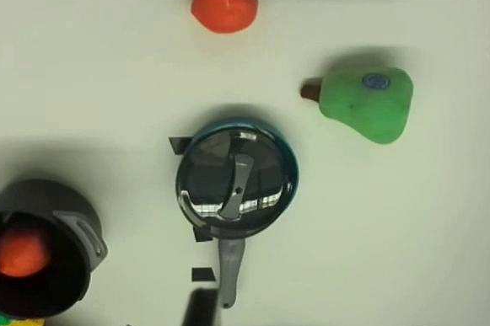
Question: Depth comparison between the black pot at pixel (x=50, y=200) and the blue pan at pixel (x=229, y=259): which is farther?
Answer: blue pan

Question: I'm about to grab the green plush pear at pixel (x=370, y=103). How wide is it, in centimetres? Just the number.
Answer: 5.4

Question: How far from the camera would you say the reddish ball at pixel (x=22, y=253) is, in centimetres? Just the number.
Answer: 58.1

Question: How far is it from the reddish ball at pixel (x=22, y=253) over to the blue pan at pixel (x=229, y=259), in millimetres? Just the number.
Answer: 199

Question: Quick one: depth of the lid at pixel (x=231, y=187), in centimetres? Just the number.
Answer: 58.8

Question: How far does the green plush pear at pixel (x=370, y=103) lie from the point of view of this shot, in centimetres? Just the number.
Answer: 53.4

